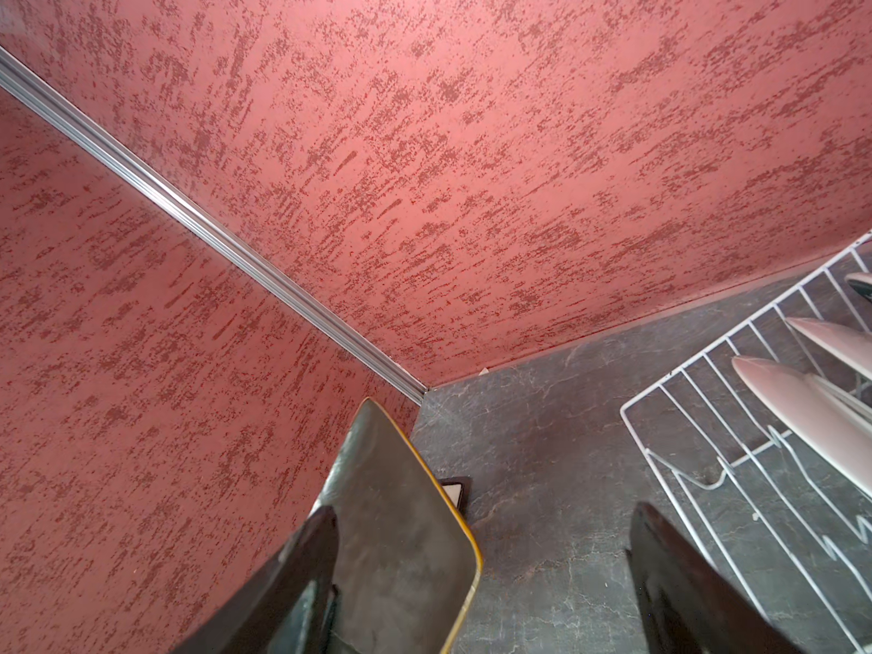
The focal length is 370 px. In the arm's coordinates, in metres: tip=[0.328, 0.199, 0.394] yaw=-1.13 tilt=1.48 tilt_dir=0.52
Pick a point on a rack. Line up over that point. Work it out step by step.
Rack: pixel (776, 464)
Where the gripper would land: below the picture
Gap right in the picture ≈ 0.075 m
Gap up in the picture ≈ 0.182 m
Picture right, in the arm's axes = (cos(yaw), sin(yaw)) = (cos(-1.13), sin(-1.13)) = (0.427, -0.904)
Picture up, in the arm's axes = (-sin(yaw), cos(yaw)) = (0.904, 0.427)
Move = gap right × picture right + gap up × picture up = 0.075 × (0.427, -0.904) + 0.182 × (0.904, 0.427) = (0.197, 0.010) m
Target = tip + move = (0.328, 0.199) + (0.197, 0.010) = (0.525, 0.209) m
Length of the move = √(0.197² + 0.010²) = 0.197 m
Lined up already (within 0.02 m)? 0.197 ≥ 0.02, so no
